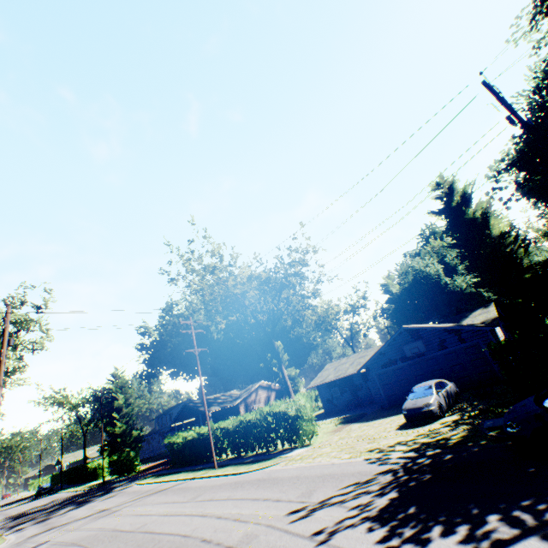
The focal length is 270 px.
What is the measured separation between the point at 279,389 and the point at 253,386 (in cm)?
571

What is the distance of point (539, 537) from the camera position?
4609mm

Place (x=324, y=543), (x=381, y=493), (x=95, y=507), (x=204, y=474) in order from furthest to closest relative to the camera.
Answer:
(x=95, y=507) > (x=204, y=474) > (x=381, y=493) > (x=324, y=543)

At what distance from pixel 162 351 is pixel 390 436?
2810 inches

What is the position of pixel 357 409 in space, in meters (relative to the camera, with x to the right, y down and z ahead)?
(8.74, 14.20, 28.67)

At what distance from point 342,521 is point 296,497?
3264 millimetres

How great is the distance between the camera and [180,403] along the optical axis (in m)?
73.2

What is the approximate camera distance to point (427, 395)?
1535 centimetres

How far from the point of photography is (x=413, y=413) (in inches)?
576

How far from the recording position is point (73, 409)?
206 feet

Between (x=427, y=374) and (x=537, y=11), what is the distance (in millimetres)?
39247

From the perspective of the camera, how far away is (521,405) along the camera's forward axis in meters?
8.20

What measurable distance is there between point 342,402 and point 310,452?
18.1 meters

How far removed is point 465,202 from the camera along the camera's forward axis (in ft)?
119

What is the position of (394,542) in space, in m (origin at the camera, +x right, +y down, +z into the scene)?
(2.49, 5.55, 5.66)

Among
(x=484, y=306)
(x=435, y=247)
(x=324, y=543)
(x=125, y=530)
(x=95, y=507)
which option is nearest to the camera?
(x=324, y=543)

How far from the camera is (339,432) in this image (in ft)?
63.5

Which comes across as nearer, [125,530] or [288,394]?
[125,530]

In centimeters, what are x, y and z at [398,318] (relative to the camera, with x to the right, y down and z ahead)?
(2624, 947, 5772)

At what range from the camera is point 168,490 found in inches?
733

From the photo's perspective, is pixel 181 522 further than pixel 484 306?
No

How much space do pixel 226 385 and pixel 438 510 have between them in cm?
7440

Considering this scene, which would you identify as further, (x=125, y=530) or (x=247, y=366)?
(x=247, y=366)
